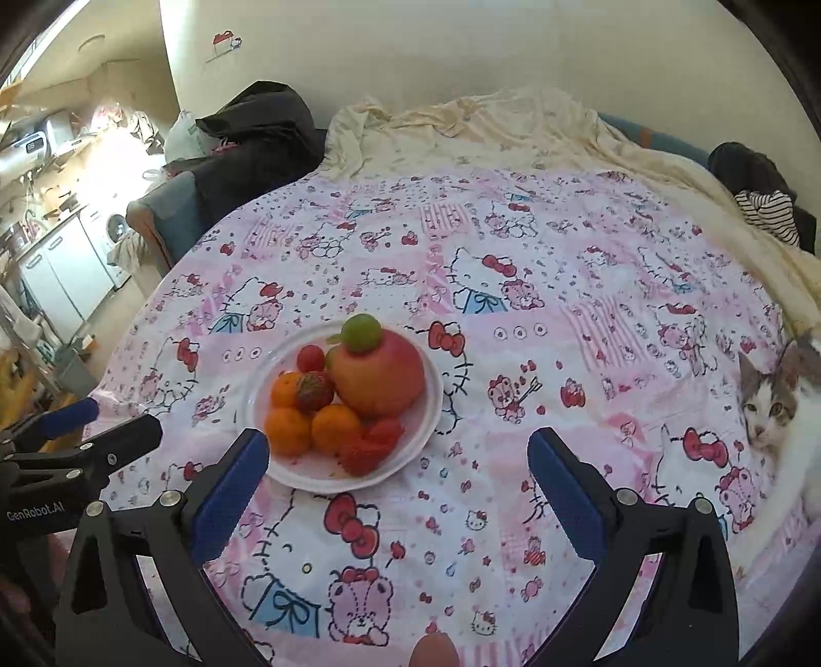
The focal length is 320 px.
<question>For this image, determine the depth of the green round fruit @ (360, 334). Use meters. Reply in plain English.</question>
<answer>The depth of the green round fruit @ (360, 334) is 0.249 meters.</answer>
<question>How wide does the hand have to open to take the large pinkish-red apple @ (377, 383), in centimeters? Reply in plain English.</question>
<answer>The span of the large pinkish-red apple @ (377, 383) from edge to edge is 7.8 centimeters.</answer>
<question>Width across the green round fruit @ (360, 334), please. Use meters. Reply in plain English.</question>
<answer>The green round fruit @ (360, 334) has a width of 0.034 meters.</answer>
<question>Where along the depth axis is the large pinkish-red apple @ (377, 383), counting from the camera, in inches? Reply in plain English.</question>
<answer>The camera sees the large pinkish-red apple @ (377, 383) at a depth of 9.9 inches.</answer>
